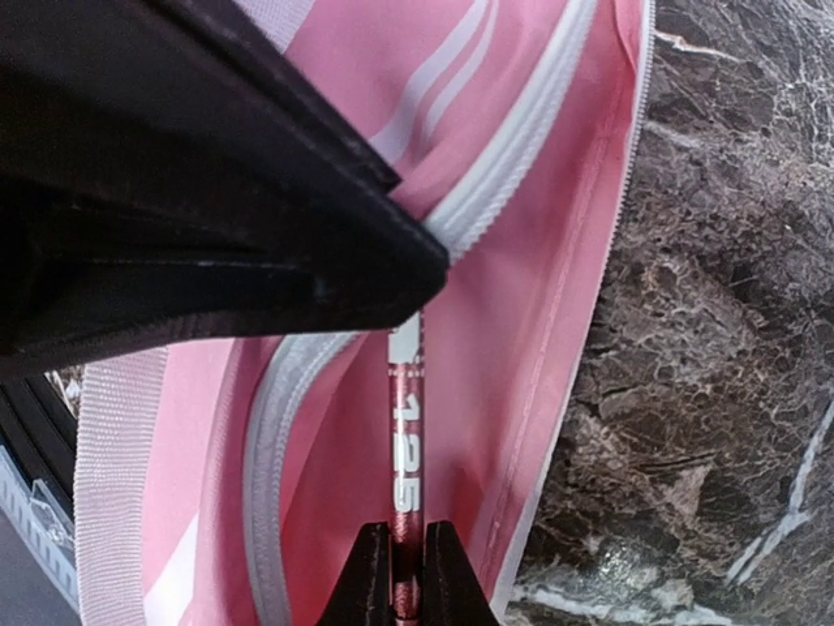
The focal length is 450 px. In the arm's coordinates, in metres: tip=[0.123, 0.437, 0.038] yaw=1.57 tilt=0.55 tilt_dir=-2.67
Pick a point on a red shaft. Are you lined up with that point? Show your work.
Red shaft: at (405, 457)
Going straight down, the gripper lands at: (406, 540)
Error right in the picture: about 0.005 m
Error up in the picture: about 0.026 m
Picture right, in the arm's axes = (cos(yaw), sin(yaw)) = (cos(1.57), sin(1.57)) = (0.001, 1.000)
Picture up, in the arm's axes = (-sin(yaw), cos(yaw)) = (-1.000, 0.001)
Move = error right * picture right + error up * picture up = 0.005 * (0.001, 1.000) + 0.026 * (-1.000, 0.001) = (-0.026, 0.005) m
Target = tip + move = (0.123, 0.437) + (-0.026, 0.005) = (0.097, 0.442) m
Distance to move = sqrt((-0.026)^2 + 0.005^2) = 0.026 m
Lined up (within 0.02 m)? 0.026 >= 0.02, so no
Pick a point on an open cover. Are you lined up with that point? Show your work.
Open cover: at (547, 196)
Going straight down, the gripper lands at: (406, 540)
Error right in the picture: about 0.033 m
Error up in the picture: about 0.082 m
Picture right, in the arm's axes = (cos(yaw), sin(yaw)) = (cos(1.57), sin(1.57)) = (0.001, 1.000)
Picture up, in the arm's axes = (-sin(yaw), cos(yaw)) = (-1.000, 0.001)
Move = error right * picture right + error up * picture up = 0.033 * (0.001, 1.000) + 0.082 * (-1.000, 0.001) = (-0.082, 0.033) m
Target = tip + move = (0.123, 0.437) + (-0.082, 0.033) = (0.041, 0.470) m
Distance to move = sqrt((-0.082)^2 + 0.033^2) = 0.088 m
Lined up (within 0.02 m)? 0.088 >= 0.02, so no
